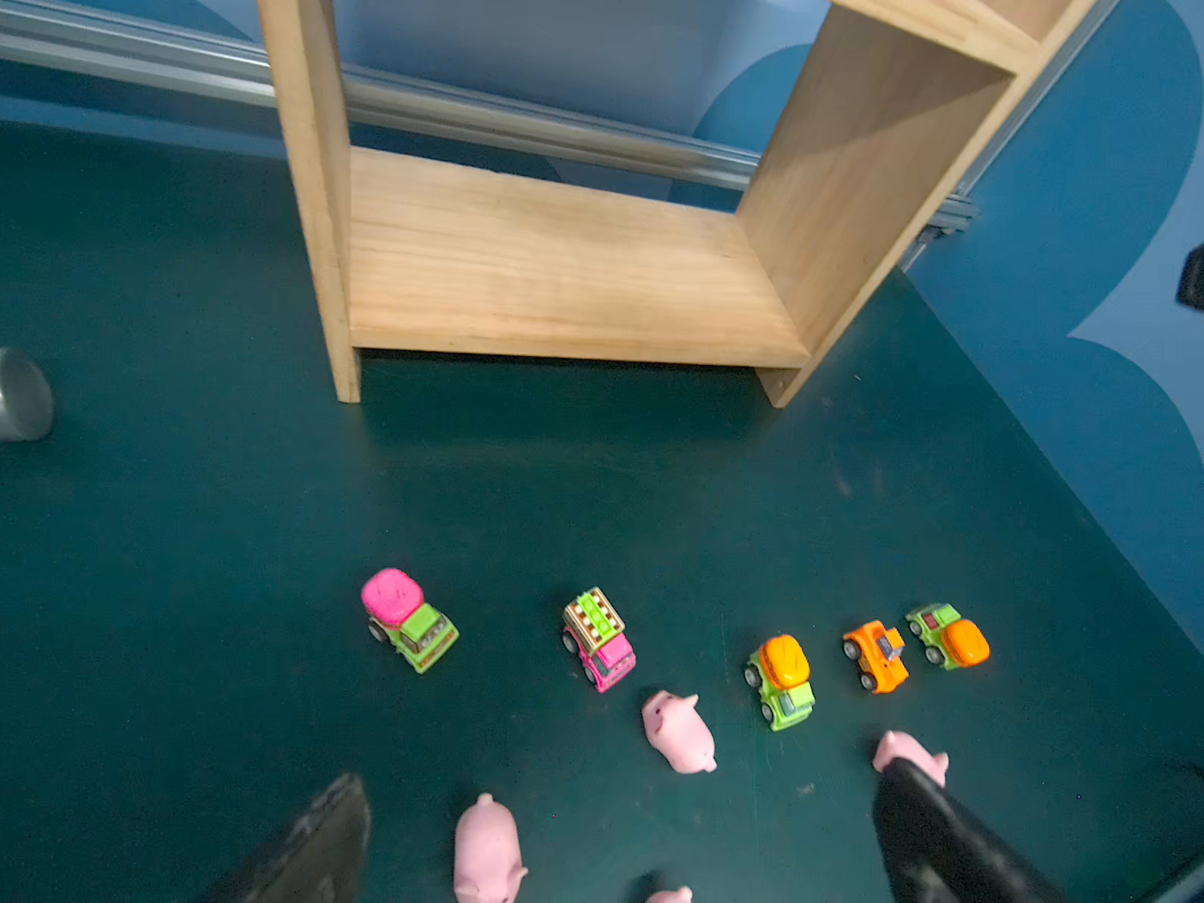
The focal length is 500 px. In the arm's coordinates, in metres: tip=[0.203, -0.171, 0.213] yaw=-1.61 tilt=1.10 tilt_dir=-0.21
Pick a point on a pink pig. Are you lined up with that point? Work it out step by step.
Pink pig: at (490, 870)
Spot straight below the gripper: (490, 846)
Error right in the image ~ 0.001 m
Error up in the image ~ -0.008 m
Image right, in the arm's axes = (cos(yaw), sin(yaw)) = (cos(-1.61), sin(-1.61)) = (-0.039, -0.999)
Image up, in the arm's axes = (-sin(yaw), cos(yaw)) = (0.999, -0.039)
Move = error right * image right + error up * image up = 0.001 * (-0.039, -0.999) + (-0.008) * (0.999, -0.039) = (-0.008, -0.001) m
Target = tip + move = (0.203, -0.171) + (-0.008, -0.001) = (0.195, -0.172) m
Length of the move = sqrt((-0.008)**2 + (-0.001)**2) = 0.008 m
Lined up (within 0.02 m)? 0.008 < 0.02, so yes
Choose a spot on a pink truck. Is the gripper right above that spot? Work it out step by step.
Pink truck: at (595, 637)
Spot straight below the gripper: (490, 846)
Error right in the image ~ 0.047 m
Error up in the image ~ 0.096 m
Image right, in the arm's axes = (cos(yaw), sin(yaw)) = (cos(-1.61), sin(-1.61)) = (-0.039, -0.999)
Image up, in the arm's axes = (-sin(yaw), cos(yaw)) = (0.999, -0.039)
Move = error right * image right + error up * image up = 0.047 * (-0.039, -0.999) + 0.096 * (0.999, -0.039) = (0.094, -0.051) m
Target = tip + move = (0.203, -0.171) + (0.094, -0.051) = (0.297, -0.222) m
Length of the move = sqrt(0.094**2 + (-0.051)**2) = 0.107 m
Lined up (within 0.02 m)? 0.107 >= 0.02, so no
